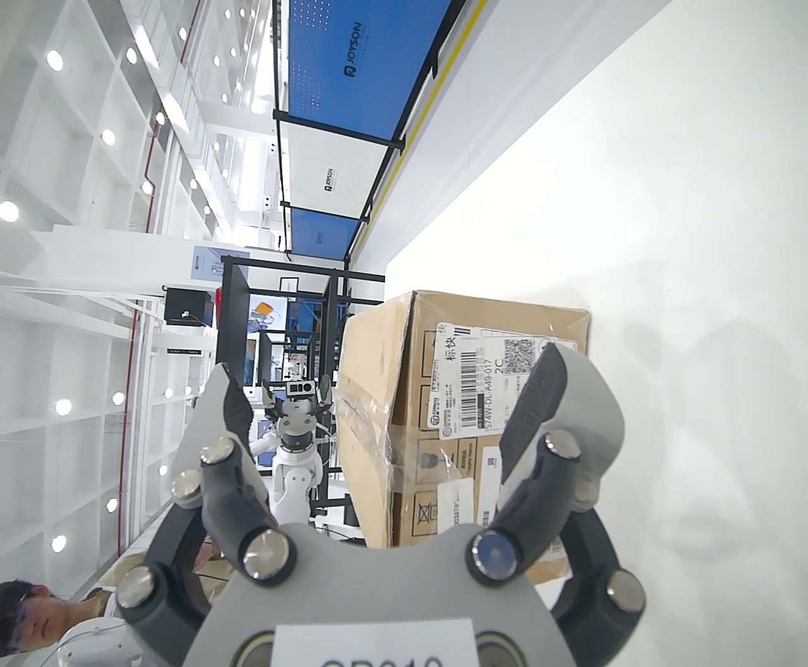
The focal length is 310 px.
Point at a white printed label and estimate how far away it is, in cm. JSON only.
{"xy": [486, 371], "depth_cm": 22.0}
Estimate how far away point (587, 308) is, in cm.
26.5
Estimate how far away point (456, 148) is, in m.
1.715
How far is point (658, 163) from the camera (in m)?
0.207
